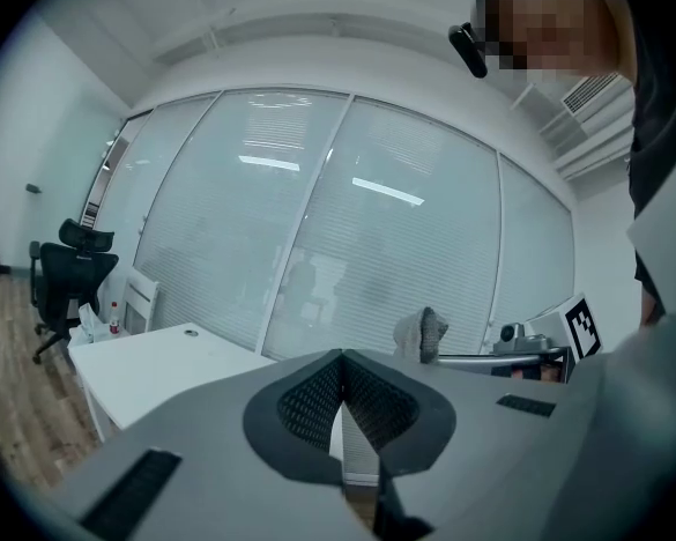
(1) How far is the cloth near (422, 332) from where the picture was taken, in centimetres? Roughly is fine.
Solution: 11 centimetres
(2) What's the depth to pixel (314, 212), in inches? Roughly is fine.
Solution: 30 inches
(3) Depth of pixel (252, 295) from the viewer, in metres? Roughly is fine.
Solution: 0.74 metres
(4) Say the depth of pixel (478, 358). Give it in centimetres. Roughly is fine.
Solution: 10 centimetres
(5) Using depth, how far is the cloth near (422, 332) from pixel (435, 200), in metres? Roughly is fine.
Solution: 0.90 metres
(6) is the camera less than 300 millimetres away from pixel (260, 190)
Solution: nope
